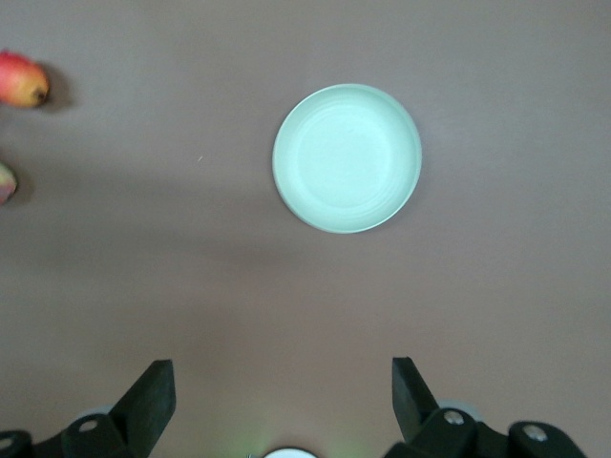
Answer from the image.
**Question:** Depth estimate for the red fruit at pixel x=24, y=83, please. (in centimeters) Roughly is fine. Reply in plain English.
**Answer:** From the viewpoint of this photo, the red fruit at pixel x=24, y=83 is 55 cm away.

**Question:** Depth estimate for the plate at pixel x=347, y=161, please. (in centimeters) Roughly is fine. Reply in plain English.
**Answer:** From the viewpoint of this photo, the plate at pixel x=347, y=161 is 59 cm away.

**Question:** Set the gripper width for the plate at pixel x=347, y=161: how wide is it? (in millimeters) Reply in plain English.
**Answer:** Edge to edge, the plate at pixel x=347, y=161 spans 231 mm.

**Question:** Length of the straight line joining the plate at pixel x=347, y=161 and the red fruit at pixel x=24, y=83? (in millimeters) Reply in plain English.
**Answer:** The straight-line distance between the plate at pixel x=347, y=161 and the red fruit at pixel x=24, y=83 is 504 mm.

